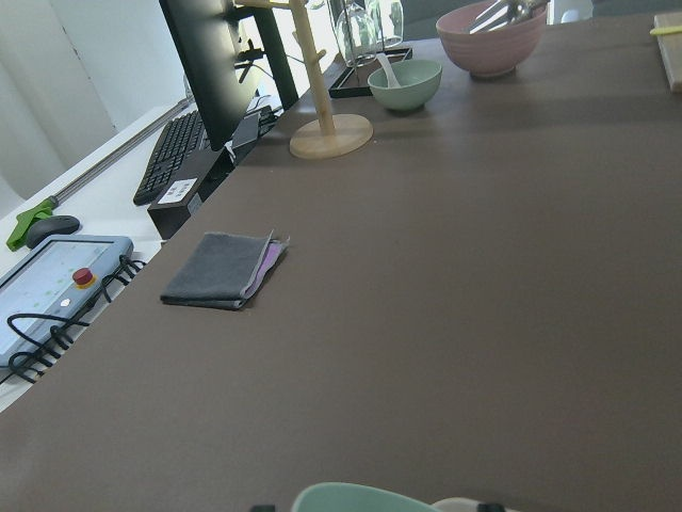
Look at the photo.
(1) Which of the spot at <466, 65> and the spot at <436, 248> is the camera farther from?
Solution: The spot at <466, 65>.
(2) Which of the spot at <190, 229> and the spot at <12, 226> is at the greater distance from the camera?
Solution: The spot at <12, 226>.
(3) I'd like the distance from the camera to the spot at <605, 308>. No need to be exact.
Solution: 46cm.
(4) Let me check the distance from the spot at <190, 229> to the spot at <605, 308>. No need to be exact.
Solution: 56cm.
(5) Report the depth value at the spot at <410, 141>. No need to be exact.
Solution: 81cm.
